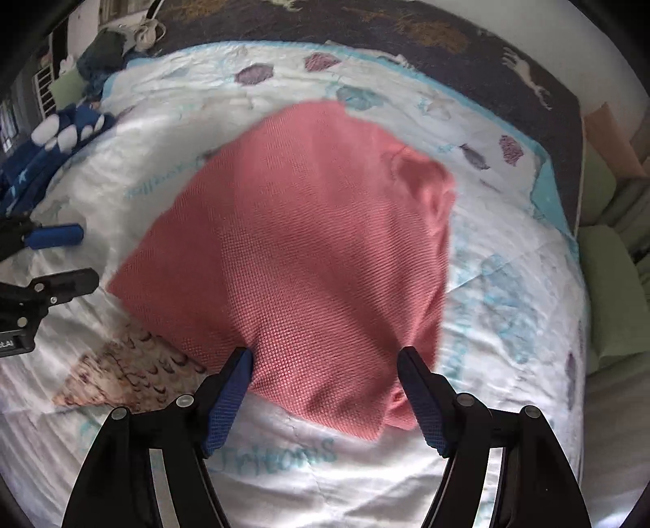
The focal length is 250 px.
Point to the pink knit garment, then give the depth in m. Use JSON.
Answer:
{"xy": [293, 252], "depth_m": 0.142}

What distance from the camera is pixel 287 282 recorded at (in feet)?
0.436

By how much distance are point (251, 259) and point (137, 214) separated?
4.56 inches

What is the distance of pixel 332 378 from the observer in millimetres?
117

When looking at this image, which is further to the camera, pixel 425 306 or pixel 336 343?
pixel 425 306

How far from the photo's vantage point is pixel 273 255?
0.454 feet

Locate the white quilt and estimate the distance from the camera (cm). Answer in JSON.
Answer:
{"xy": [308, 479], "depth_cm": 10.0}

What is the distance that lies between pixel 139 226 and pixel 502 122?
0.857m

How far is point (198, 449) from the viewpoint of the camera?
0.055m

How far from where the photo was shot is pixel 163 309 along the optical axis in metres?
0.116

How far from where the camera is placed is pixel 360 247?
154 millimetres

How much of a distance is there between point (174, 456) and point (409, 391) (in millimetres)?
92

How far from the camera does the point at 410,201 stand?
19.3 centimetres

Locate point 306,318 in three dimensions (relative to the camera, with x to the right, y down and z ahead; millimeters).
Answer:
(-10, 17, 127)

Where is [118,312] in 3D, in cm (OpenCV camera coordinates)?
(-12.5, 1.7, 11.2)

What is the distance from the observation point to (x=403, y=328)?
0.446 feet

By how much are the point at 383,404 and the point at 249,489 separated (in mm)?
82

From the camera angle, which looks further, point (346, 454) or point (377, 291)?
point (377, 291)

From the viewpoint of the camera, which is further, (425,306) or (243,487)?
(425,306)
